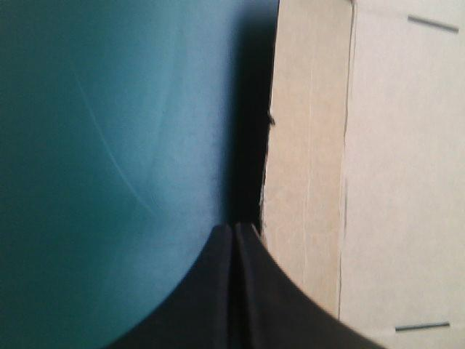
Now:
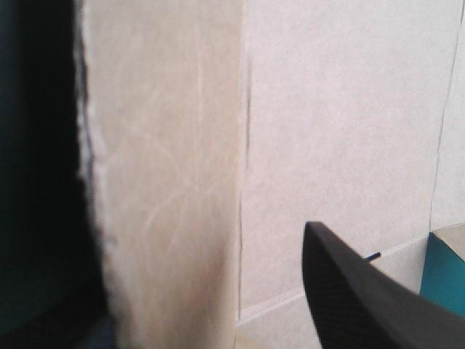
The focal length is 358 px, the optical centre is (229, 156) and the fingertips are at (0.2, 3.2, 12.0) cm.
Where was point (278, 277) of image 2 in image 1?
[366, 315]
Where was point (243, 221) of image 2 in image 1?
[342, 270]
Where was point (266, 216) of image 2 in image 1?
[357, 271]
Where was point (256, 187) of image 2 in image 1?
[350, 251]
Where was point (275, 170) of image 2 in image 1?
[362, 243]
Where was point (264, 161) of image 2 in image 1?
[355, 236]
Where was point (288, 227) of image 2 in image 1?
[372, 284]
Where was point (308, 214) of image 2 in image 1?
[387, 277]
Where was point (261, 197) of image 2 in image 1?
[354, 257]
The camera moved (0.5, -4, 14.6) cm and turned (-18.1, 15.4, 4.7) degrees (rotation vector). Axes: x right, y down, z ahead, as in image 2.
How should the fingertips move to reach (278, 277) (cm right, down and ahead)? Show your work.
Same point in image 1: (366, 315)
Lens distortion: small
Without the rotation = (366, 315) rotated by (18.1, -15.4, -4.7) degrees = (264, 180)
Shift in y = 180 - 277 = -97 px
Pixels from centre = 180 - 156 = 24 px
Depth = (focal length * move down - pixels from centre * move ahead) / shift = (358 * (-4) - 24 * 14.6) / (-97) = (-1432 - 350.4) / (-97) = -1782.4 / (-97) = 18.4 cm
Right of the camera = (x - centre x) * depth / focal length = (278 - 229) * 18.4 / 358 = 2.5 cm
Down from the camera = (y - centre y) * depth / focal length = (277 - 156) * 18.4 / 358 = 6.2 cm
Offset = (right, down, depth) - fingertips = (2.5, 6.2, 18.4) - (0.2, 3.2, 12.0) = (2.3, 3.0, 6.4) cm
Is that point where the fingertips would close? no
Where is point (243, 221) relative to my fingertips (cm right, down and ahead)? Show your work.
Same point in image 1: (342, 270)
Lens distortion: small
Without the rotation = (342, 270) rotated by (18.1, -15.4, -4.7) degrees = (243, 145)
Shift in y = 145 - 221 = -76 px
Pixels from centre = 145 - 156 = -11 px
Depth = (focal length * move down - pixels from centre * move ahead) / shift = (358 * (-4) - (-11) * 14.6) / (-76) = (-1432 - (-160.6)) / (-76) = -1271.4 / (-76) = 16.7 cm
Right of the camera = (x - centre x) * depth / focal length = (243 - 229) * 16.7 / 358 = 0.7 cm
Down from the camera = (y - centre y) * depth / focal length = (221 - 156) * 16.7 / 358 = 3.0 cm
Offset = (right, down, depth) - fingertips = (0.7, 3.0, 16.7) - (0.2, 3.2, 12.0) = (0.5, -0.2, 4.7) cm
Is that point where the fingertips would close? no
